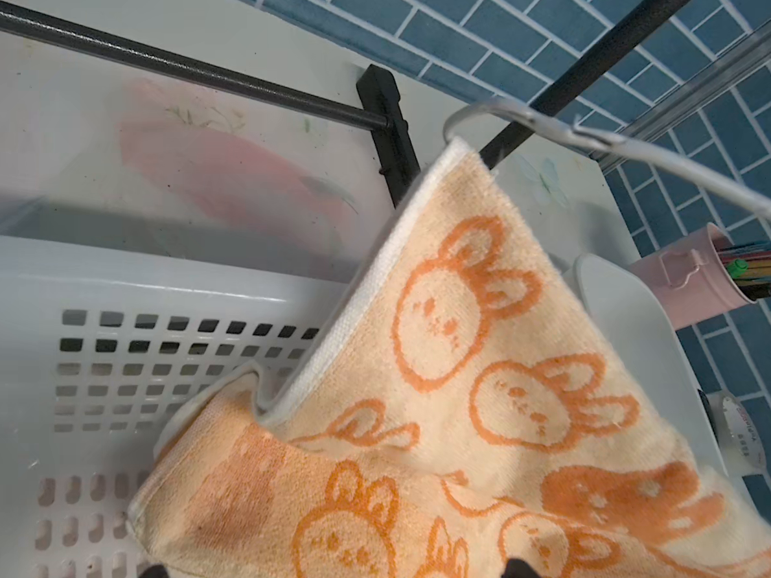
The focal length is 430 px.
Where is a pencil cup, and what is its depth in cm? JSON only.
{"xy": [684, 275], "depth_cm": 46.4}
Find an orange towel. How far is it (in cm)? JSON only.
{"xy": [464, 440], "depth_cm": 19.0}
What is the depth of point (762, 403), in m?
0.59
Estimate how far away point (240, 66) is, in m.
0.34
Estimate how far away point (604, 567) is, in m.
0.21
